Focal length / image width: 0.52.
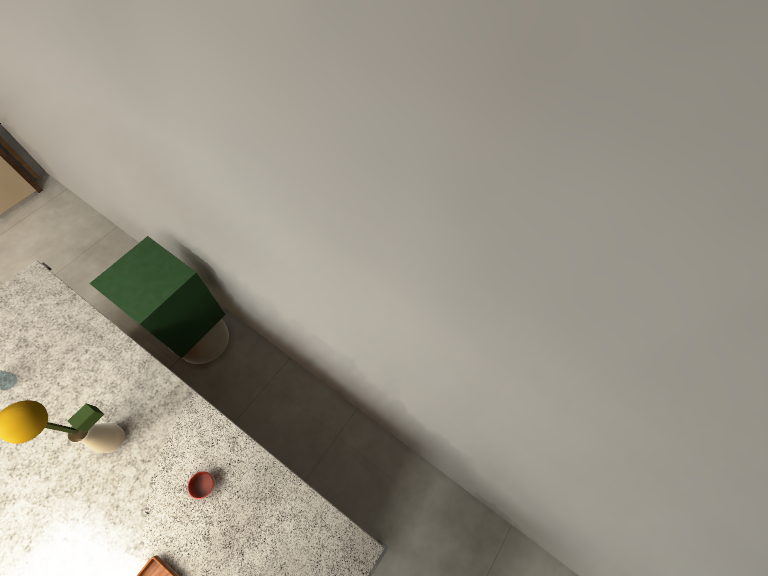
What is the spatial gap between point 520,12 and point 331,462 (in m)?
2.671

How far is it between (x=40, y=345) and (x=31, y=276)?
395mm

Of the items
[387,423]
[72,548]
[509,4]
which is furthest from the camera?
[387,423]

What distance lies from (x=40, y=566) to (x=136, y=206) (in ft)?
5.446

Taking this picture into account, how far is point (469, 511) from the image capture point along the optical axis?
8.447 ft

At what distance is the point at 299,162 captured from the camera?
0.878 m

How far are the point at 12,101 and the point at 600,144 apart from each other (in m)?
2.916

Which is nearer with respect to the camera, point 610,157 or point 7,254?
point 610,157

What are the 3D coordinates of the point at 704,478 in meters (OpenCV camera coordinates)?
(0.657, 0.391, 0.840)

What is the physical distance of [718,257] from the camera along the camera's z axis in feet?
1.558

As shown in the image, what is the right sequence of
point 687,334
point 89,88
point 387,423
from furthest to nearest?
1. point 387,423
2. point 89,88
3. point 687,334

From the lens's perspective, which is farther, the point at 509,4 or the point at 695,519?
the point at 695,519

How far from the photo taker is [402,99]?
0.582 meters

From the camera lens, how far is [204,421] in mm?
1825

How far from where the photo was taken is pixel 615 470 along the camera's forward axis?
106.7 cm

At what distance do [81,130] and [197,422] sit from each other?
53.61 inches

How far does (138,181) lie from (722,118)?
2.040m

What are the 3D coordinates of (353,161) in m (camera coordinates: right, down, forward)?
(-0.057, -0.235, 0.760)

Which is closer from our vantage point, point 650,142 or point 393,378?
point 650,142

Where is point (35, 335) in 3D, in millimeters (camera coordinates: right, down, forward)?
(-1644, 224, 1932)

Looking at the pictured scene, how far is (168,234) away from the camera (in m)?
2.294

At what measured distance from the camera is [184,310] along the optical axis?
87.14 inches

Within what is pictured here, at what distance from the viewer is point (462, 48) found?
18.65 inches
